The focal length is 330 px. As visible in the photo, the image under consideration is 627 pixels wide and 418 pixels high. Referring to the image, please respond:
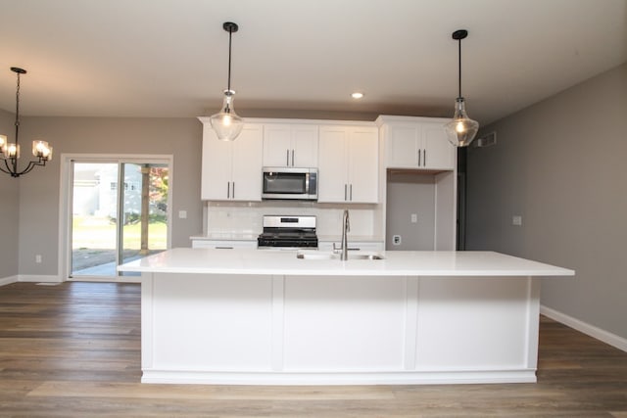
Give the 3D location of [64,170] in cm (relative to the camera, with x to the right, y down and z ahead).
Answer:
(-363, -56, 479)

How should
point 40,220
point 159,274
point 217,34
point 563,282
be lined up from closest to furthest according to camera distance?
1. point 159,274
2. point 217,34
3. point 563,282
4. point 40,220

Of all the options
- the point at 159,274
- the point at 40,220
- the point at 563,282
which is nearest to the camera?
the point at 159,274

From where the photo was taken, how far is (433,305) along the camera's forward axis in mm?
2189

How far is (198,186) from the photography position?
4.68 meters

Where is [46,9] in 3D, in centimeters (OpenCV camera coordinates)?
(-179, -134, 220)

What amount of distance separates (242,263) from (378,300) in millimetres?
916

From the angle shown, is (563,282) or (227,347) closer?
(227,347)

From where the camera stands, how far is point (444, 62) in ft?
9.44

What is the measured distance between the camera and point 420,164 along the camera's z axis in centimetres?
393

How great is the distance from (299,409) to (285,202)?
278 cm

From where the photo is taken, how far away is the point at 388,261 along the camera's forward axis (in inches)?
83.7

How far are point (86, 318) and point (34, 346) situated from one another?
2.18 ft

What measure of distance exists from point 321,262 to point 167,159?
362 centimetres

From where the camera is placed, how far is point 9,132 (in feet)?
15.1

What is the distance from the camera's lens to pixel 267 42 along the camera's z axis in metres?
2.60

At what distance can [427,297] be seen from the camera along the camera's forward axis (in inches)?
86.0

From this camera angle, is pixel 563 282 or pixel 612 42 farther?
pixel 563 282

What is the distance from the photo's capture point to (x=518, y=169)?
13.4 ft

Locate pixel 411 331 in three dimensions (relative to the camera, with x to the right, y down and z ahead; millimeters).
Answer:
(649, 807, 2172)

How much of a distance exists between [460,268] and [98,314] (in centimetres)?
356

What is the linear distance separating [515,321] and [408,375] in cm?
82

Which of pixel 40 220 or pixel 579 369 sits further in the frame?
pixel 40 220
